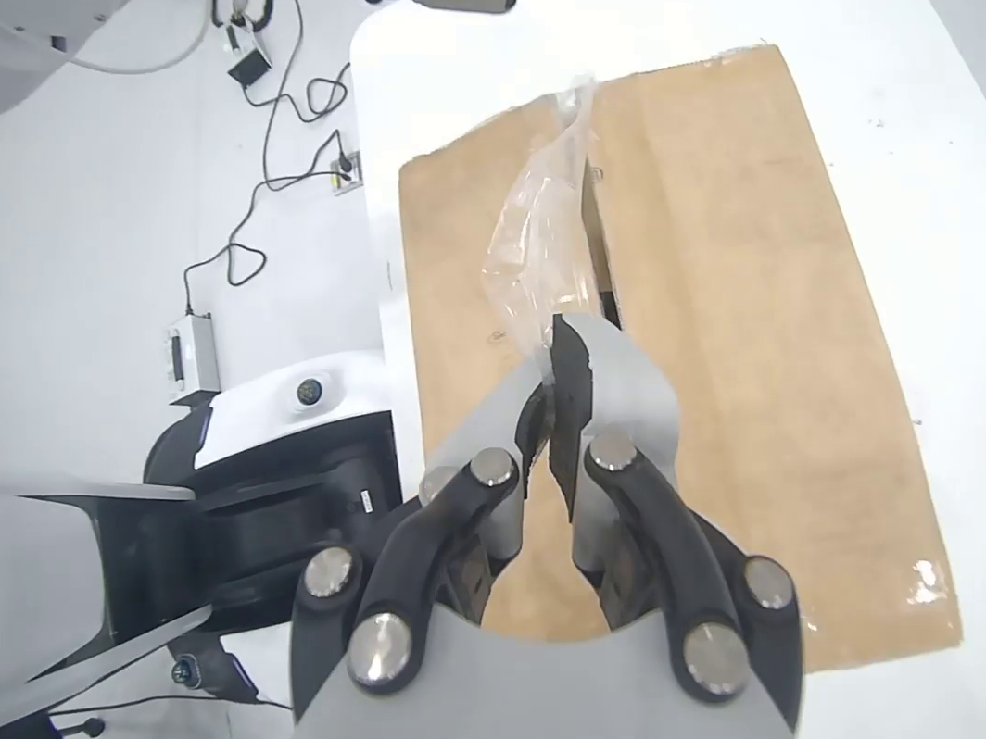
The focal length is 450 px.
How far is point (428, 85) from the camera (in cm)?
50.2
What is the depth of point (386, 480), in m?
0.830
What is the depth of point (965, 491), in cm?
31.0
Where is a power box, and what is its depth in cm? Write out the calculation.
Position in the image: (188, 348)
Edge pixels: (167, 361), (215, 358)
Apparent span = sqrt((215 - 167)^2 + (361 - 358)^2) = 48 px
Physical span: about 13.7 cm
Depth = focal length * physical span / apparent span = 450 * 13.7 / 48 = 128.4 cm
